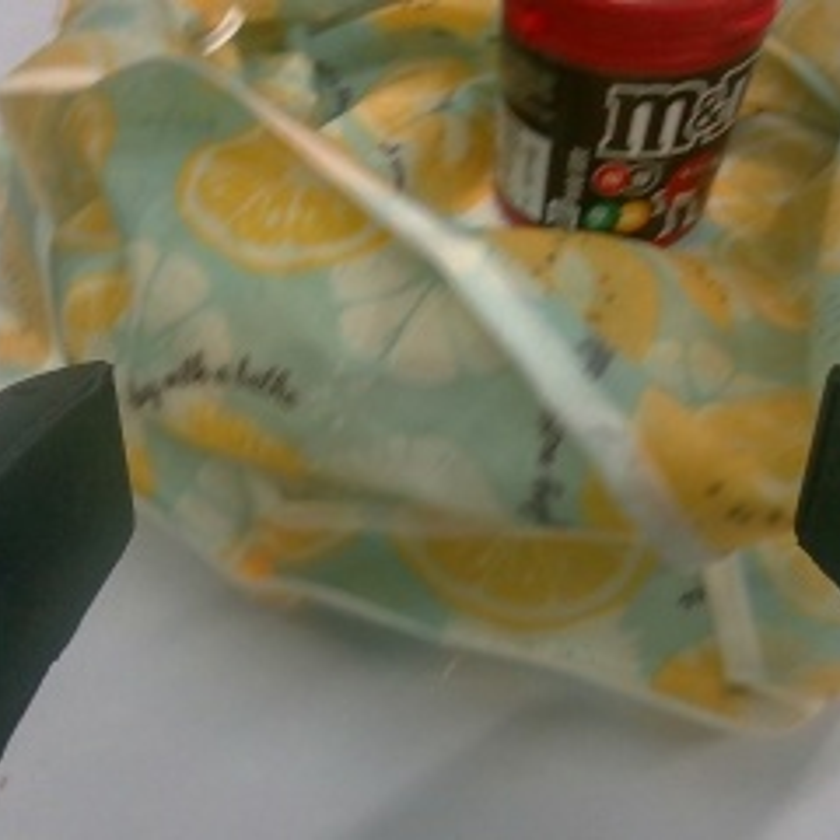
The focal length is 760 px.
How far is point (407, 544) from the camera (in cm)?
15.6
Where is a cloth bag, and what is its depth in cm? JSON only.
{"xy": [470, 414], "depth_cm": 13.2}
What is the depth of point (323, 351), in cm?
13.8
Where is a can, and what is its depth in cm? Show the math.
Location: (628, 71)
Endpoints: (498, 122), (733, 122)
Size in the image = 733 − 498 = 235 px
Physical size ≈ 5.7 cm
Distance = focal length × physical size / size in the image = 760 × 5.7 / 235 = 18.4 cm
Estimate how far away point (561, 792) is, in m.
0.145
